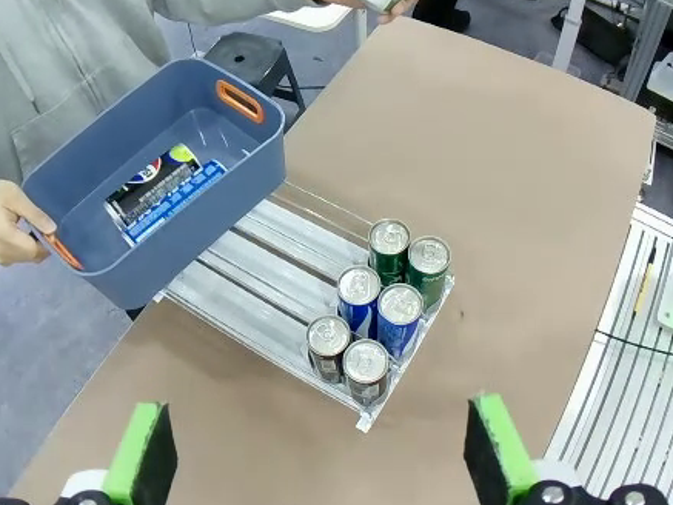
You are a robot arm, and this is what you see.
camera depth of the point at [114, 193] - 64.6 cm.
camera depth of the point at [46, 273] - 187.4 cm.
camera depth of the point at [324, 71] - 232.0 cm.
